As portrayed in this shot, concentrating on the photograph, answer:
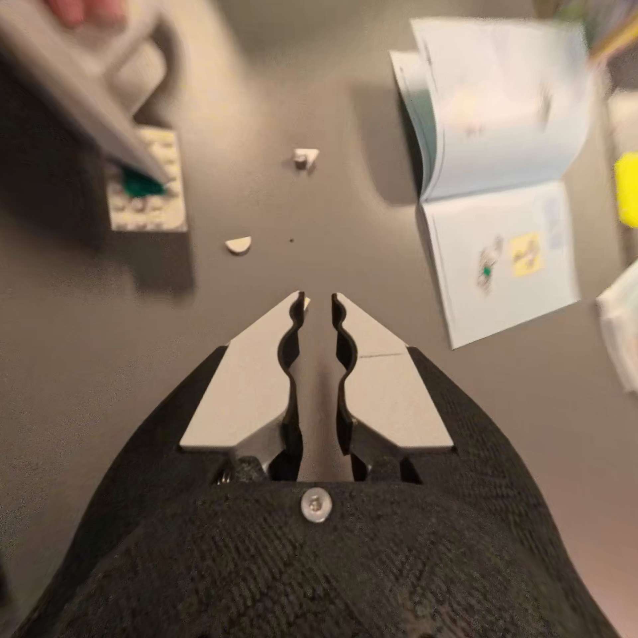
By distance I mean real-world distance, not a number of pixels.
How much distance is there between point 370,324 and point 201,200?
0.139 metres

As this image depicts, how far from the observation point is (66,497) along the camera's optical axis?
0.144m

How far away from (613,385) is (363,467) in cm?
32.0

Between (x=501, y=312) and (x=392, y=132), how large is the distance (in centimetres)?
18.5

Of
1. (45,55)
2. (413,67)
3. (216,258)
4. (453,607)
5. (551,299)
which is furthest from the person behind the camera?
(551,299)

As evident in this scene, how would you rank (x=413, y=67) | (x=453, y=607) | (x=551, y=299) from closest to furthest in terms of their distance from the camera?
(x=453, y=607) < (x=413, y=67) < (x=551, y=299)

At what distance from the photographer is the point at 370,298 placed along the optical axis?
0.681 ft

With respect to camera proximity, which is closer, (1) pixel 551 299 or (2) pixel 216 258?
(2) pixel 216 258

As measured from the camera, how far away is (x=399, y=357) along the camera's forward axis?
3.57 inches

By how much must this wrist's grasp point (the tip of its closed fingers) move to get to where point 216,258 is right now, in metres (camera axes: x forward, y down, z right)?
(0.019, -0.026, -0.066)

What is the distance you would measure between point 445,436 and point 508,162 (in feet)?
0.853

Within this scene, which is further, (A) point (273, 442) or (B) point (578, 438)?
(B) point (578, 438)

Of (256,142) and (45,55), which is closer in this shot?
(45,55)

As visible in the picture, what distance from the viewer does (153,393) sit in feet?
0.521

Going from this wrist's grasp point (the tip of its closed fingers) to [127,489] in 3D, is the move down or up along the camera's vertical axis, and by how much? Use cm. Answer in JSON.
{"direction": "down", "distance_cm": 4.9}

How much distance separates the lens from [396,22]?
22.0 centimetres

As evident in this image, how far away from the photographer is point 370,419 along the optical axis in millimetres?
70

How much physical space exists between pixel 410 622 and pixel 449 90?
0.867 feet

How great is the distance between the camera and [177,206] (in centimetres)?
13.5

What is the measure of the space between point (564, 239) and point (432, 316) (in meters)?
0.184

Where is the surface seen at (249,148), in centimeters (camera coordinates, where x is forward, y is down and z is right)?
(18.1, -11.5, -4.7)

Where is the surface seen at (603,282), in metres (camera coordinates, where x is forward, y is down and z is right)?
(0.300, -0.041, 0.319)

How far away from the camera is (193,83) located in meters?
0.171

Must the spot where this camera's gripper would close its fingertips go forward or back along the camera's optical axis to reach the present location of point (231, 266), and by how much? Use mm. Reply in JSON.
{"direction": "forward", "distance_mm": 22}

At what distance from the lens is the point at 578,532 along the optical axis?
0.925 feet

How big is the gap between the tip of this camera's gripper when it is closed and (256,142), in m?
0.119

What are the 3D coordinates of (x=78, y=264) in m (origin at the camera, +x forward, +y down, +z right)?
(0.149, -0.031, -0.134)
